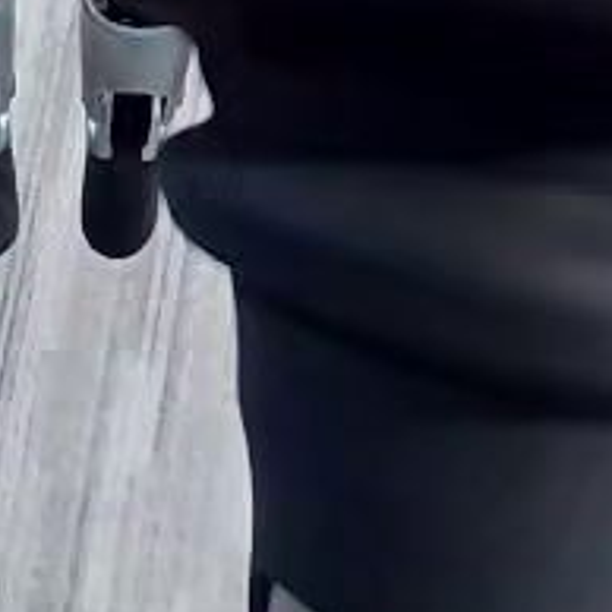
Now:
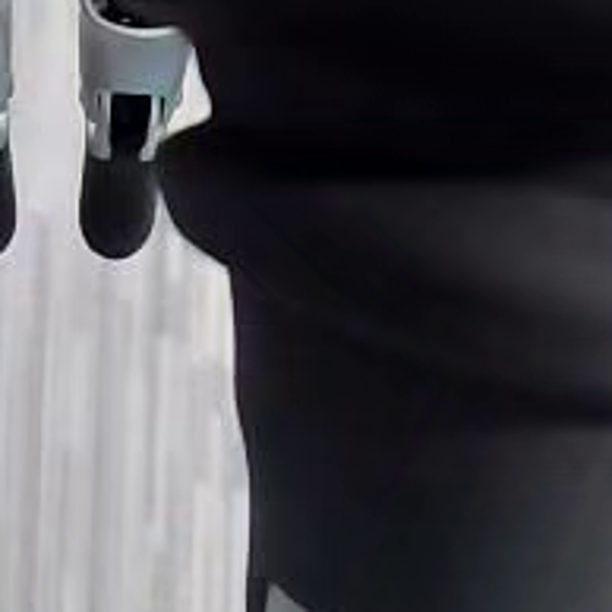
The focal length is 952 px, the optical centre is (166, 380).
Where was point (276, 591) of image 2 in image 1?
on the gripper
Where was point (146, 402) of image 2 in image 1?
hidden
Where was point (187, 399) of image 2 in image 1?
out of view
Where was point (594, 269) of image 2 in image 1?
on the gripper
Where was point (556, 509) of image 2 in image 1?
on the gripper
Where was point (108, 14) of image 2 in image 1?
on the gripper
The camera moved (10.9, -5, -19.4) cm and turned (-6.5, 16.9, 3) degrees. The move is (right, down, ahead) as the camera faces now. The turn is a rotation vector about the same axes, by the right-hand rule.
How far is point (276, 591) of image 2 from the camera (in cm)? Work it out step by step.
In image 1: it moves with the camera, so can't triangulate
Depth by eye ~ 7.9 cm
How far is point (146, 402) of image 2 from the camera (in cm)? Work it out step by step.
In image 1: hidden, so can't triangulate
Depth by eye ~ 101.9 cm
